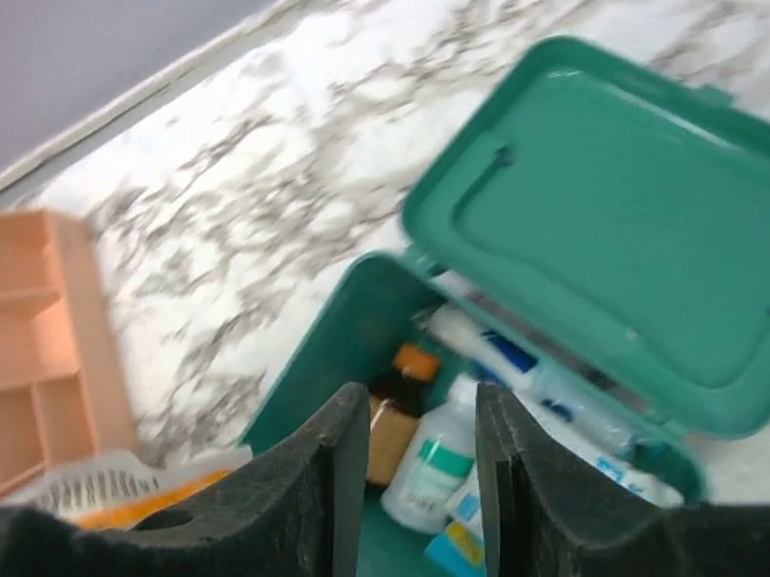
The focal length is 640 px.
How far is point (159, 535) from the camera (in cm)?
6.6
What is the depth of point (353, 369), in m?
0.41
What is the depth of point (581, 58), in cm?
37.4
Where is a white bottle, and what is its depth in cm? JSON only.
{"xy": [435, 467], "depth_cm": 39.5}
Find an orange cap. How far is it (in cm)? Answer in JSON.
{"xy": [413, 362], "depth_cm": 42.1}
